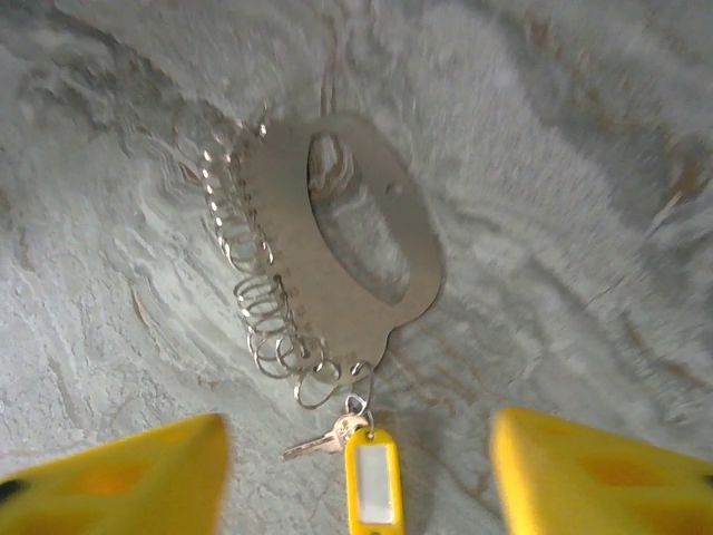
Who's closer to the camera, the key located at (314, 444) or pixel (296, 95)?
the key located at (314, 444)

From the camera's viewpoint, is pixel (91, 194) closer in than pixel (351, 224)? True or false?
false

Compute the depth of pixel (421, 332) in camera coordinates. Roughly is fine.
192 mm

